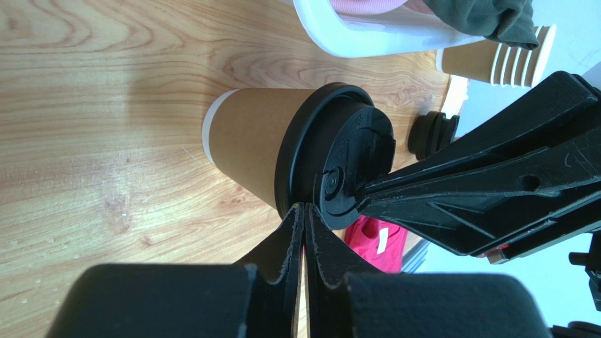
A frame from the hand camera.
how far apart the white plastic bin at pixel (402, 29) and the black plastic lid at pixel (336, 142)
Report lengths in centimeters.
7.1 cm
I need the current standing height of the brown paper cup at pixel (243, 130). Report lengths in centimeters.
7.5 cm
